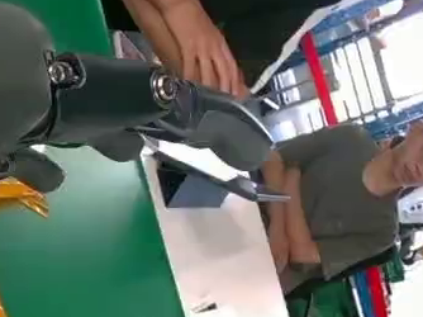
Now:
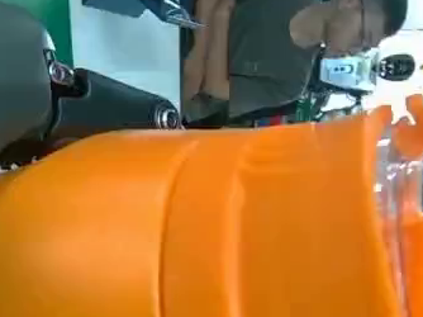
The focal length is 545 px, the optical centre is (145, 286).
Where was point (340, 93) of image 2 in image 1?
out of view
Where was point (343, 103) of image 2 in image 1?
out of view
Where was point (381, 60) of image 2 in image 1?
out of view
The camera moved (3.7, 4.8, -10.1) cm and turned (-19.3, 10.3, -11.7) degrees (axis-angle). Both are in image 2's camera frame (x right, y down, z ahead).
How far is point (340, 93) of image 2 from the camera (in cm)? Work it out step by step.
In image 1: out of view, so can't triangulate
Depth by eye: about 356.3 cm
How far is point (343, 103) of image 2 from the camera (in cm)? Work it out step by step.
In image 1: out of view, so can't triangulate
Depth by eye: about 359.9 cm
